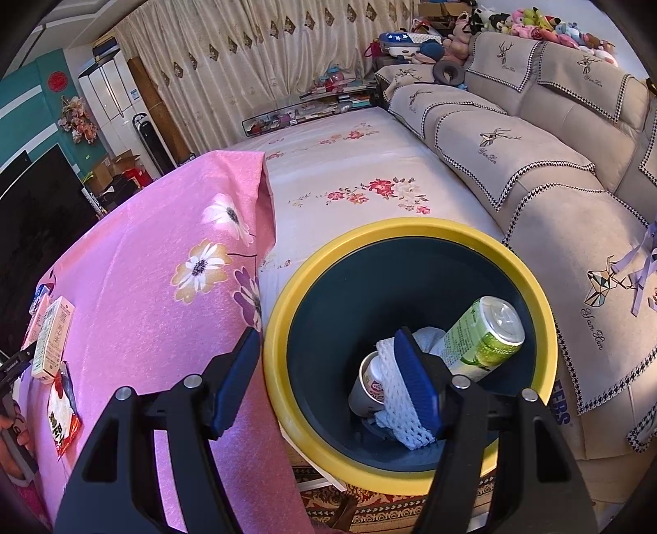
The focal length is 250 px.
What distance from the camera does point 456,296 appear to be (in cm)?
24.3

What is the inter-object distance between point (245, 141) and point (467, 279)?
2.379 metres

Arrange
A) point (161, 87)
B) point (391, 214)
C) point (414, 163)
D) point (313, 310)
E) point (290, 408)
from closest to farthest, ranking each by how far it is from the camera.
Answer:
point (290, 408) → point (313, 310) → point (391, 214) → point (414, 163) → point (161, 87)

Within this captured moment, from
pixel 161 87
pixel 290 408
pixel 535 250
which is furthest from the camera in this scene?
pixel 161 87

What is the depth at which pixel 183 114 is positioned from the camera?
2.003 metres

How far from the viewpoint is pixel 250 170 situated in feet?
1.088

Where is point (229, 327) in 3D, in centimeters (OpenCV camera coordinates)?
(-6.4, 3.8, 15.5)

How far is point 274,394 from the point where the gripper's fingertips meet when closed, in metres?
0.066

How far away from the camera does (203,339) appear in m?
0.149

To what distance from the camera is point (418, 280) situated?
0.258 meters

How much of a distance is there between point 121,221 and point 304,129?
1862 millimetres

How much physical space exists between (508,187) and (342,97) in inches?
74.36

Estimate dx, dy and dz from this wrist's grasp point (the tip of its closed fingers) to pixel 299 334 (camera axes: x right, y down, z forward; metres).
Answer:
(-0.024, 0.020, 0.083)

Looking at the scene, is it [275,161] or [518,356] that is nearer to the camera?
[518,356]

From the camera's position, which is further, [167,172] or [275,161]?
[167,172]

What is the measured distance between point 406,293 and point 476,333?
0.369 feet

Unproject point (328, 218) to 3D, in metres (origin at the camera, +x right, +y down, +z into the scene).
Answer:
(0.009, -0.202, 1.003)

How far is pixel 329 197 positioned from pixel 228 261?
3.135 feet

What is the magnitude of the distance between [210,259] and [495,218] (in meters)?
0.890

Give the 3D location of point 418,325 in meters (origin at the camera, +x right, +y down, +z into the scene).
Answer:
(0.119, 0.073, 0.305)

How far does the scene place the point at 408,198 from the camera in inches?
38.40

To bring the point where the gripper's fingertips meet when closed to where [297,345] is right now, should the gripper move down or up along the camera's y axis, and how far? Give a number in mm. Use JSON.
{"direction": "down", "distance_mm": 28}

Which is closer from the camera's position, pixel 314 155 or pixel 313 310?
pixel 313 310

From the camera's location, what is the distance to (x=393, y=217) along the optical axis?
0.925 m

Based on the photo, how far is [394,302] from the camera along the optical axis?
11.12 inches

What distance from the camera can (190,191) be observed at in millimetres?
281

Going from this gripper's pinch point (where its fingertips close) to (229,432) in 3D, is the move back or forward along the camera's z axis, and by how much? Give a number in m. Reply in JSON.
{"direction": "back", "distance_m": 0.022}
